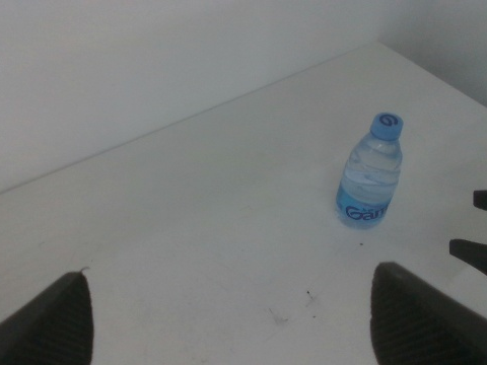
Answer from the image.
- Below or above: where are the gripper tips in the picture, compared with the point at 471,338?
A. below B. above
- B
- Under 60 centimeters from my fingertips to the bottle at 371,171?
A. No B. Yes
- B
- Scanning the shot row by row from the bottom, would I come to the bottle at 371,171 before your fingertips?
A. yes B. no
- B
